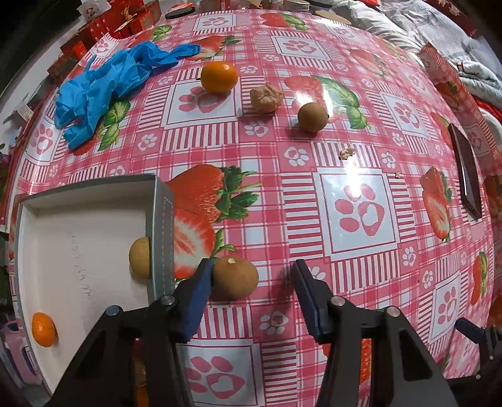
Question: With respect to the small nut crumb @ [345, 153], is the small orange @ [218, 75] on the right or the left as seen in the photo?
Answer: left

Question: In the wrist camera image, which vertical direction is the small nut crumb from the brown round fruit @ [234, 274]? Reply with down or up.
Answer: up

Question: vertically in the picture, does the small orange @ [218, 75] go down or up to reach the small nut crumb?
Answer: down

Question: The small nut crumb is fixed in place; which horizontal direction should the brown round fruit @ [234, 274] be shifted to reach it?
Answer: right

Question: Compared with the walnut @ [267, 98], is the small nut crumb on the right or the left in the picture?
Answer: right

